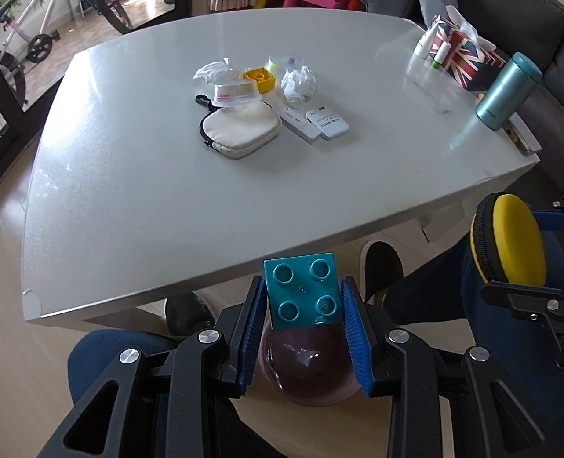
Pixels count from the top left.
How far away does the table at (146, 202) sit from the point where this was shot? Around 24.9 cm.
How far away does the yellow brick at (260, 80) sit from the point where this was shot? Around 31.1 cm.
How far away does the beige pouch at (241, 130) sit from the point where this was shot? Around 27.4 cm.
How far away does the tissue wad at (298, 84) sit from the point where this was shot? Around 29.6 cm.
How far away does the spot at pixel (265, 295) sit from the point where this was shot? Around 11.4 cm.
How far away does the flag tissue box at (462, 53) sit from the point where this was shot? Around 37.1 cm.
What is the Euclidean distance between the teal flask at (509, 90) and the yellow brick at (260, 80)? Around 41.6 cm.
